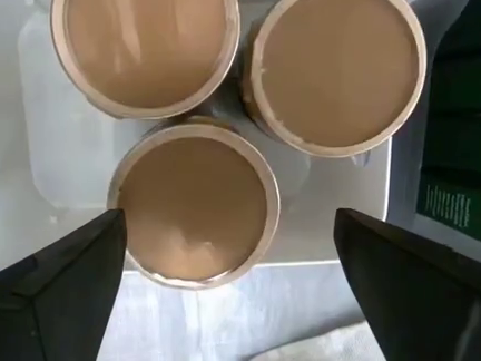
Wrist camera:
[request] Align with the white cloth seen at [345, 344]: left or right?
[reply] That's right.
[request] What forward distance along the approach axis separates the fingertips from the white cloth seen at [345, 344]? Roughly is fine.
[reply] Close to 10 cm.
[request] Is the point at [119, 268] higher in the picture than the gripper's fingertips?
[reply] No.
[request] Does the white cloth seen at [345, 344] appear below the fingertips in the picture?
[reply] Yes.
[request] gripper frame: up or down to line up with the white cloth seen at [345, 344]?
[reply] Move down.
